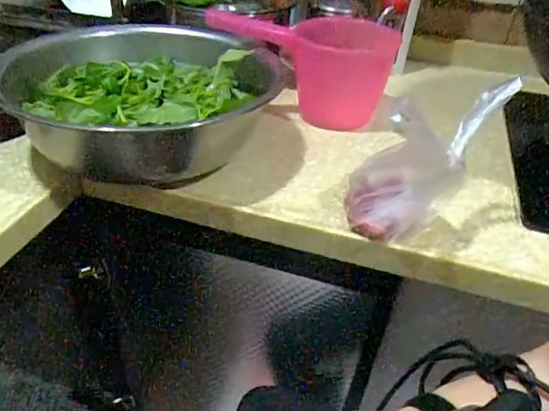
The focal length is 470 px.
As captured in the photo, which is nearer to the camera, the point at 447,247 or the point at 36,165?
the point at 447,247

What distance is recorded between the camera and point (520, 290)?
0.47 meters

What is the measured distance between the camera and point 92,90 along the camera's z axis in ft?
1.89

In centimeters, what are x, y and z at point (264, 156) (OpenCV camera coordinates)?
(-1.4, -6.2, 59.9)

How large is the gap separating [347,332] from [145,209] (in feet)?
1.00

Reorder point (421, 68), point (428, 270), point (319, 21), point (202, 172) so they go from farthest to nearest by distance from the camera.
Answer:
point (421, 68), point (319, 21), point (202, 172), point (428, 270)

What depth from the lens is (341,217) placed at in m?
0.53

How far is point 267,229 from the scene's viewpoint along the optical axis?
1.727 feet

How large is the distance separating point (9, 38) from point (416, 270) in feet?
2.60

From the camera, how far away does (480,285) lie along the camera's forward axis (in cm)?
47.6

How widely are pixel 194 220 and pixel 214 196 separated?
41mm

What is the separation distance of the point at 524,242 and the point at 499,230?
1.08 inches

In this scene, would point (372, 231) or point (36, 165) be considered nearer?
point (372, 231)

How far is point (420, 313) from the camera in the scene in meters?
0.54

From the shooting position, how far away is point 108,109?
0.55 m

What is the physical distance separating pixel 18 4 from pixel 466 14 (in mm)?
762

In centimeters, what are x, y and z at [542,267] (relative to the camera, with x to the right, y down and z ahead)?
(26.4, 6.1, 48.0)

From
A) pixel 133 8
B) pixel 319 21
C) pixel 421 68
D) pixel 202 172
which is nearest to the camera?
pixel 202 172

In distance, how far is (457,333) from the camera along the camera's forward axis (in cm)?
53.1

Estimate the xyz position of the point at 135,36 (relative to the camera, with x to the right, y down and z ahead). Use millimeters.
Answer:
(-200, -245, 665)

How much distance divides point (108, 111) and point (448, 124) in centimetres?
53.6

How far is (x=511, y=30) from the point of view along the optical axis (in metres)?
0.87

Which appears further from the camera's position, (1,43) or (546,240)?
(1,43)
